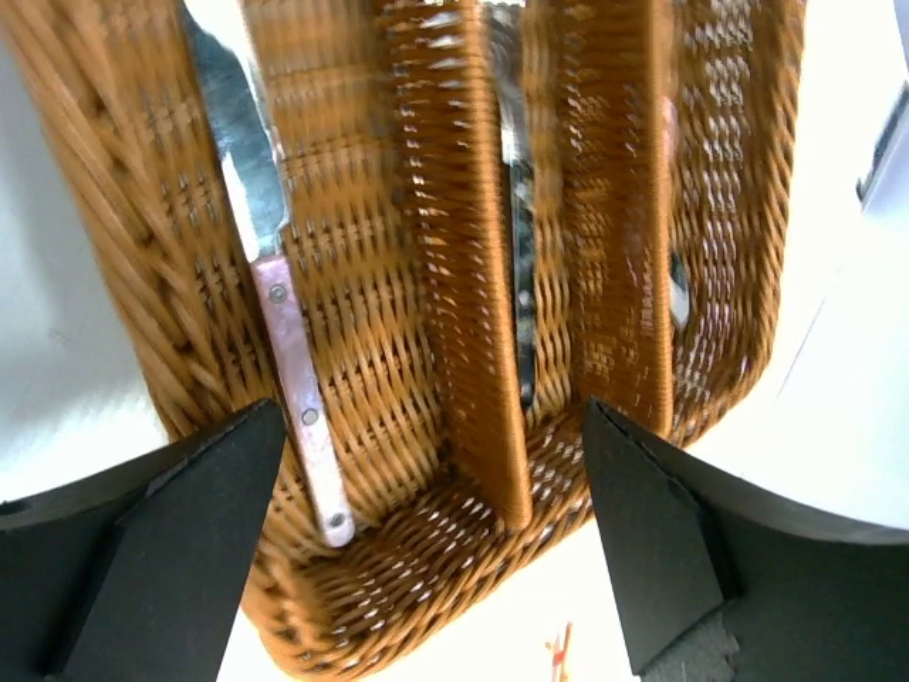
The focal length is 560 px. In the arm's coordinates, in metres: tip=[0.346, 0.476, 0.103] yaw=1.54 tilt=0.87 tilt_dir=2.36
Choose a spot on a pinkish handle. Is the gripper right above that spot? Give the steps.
Pinkish handle: at (281, 313)
Spot straight below the gripper: (312, 348)
Gap right in the image ≈ -0.014 m
Gap up in the image ≈ 0.017 m
Image right, in the arm's axes = (cos(yaw), sin(yaw)) = (cos(1.54), sin(1.54)) = (0.031, 1.000)
Image up, in the arm's axes = (-sin(yaw), cos(yaw)) = (-1.000, 0.031)
Move = gap right * image right + gap up * image up = -0.014 * (0.031, 1.000) + 0.017 * (-1.000, 0.031) = (-0.017, -0.013) m
Goal = tip + move = (0.346, 0.476) + (-0.017, -0.013) = (0.329, 0.463) m
Length of the move = sqrt((-0.017)^2 + (-0.013)^2) = 0.021 m
Lined up (within 0.02 m)? 0.021 >= 0.02, so no
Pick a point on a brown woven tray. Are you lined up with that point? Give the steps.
Brown woven tray: at (412, 341)
Spot straight below the gripper: (312, 348)
Gap right in the image ≈ 0.042 m
Gap up in the image ≈ -0.004 m
Image right, in the arm's axes = (cos(yaw), sin(yaw)) = (cos(1.54), sin(1.54)) = (0.031, 1.000)
Image up, in the arm's axes = (-sin(yaw), cos(yaw)) = (-1.000, 0.031)
Move = gap right * image right + gap up * image up = 0.042 * (0.031, 1.000) + (-0.004) * (-1.000, 0.031) = (0.005, 0.042) m
Goal = tip + move = (0.346, 0.476) + (0.005, 0.042) = (0.351, 0.518) m
Length of the move = sqrt(0.005^2 + 0.042^2) = 0.042 m
Lined up (within 0.02 m)? 0.042 >= 0.02, so no
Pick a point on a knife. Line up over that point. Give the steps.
Knife: at (222, 53)
Spot straight below the gripper: (312, 348)
Gap right in the image ≈ -0.023 m
Gap up in the image ≈ 0.095 m
Image right, in the arm's axes = (cos(yaw), sin(yaw)) = (cos(1.54), sin(1.54)) = (0.031, 1.000)
Image up, in the arm's axes = (-sin(yaw), cos(yaw)) = (-1.000, 0.031)
Move = gap right * image right + gap up * image up = -0.023 * (0.031, 1.000) + 0.095 * (-1.000, 0.031) = (-0.096, -0.020) m
Goal = tip + move = (0.346, 0.476) + (-0.096, -0.020) = (0.250, 0.456) m
Length of the move = sqrt((-0.096)^2 + (-0.020)^2) = 0.098 m
Lined up before moving (within 0.02 m)? 0.098 >= 0.02, so no
